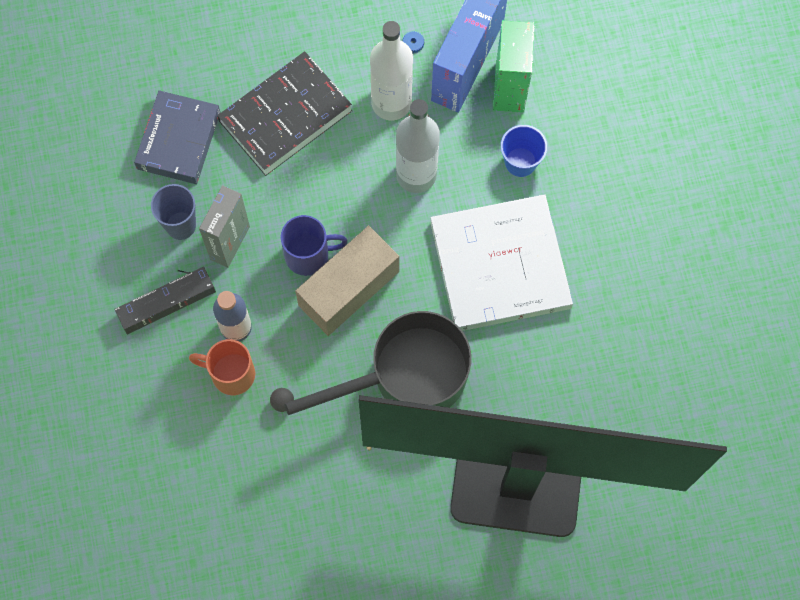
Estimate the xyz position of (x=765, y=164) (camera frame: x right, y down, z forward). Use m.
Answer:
(0.681, -0.253, 2.898)

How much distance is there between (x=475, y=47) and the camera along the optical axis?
278.4 centimetres

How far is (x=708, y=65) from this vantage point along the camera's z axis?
295.6 cm

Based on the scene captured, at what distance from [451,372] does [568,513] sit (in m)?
0.323

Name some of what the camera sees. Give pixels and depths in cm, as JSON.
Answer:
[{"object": "ball", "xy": [280, 398], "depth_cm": 272.0}, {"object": "gear", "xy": [415, 38], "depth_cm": 295.6}]

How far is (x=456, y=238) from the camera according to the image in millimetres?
2819

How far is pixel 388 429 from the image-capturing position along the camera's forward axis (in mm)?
2434

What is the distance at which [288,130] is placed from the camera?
2880 mm

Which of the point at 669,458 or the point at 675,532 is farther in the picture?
the point at 675,532

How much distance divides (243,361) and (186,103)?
50.2cm

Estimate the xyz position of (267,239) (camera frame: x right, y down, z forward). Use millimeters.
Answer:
(-243, -111, 2850)

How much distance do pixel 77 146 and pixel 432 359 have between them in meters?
0.778

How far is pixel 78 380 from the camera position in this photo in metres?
2.771

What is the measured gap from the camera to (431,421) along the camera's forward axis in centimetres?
233.6

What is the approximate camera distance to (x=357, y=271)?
2.736m

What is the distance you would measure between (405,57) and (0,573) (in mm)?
1135

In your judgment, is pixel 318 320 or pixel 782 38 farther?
pixel 782 38
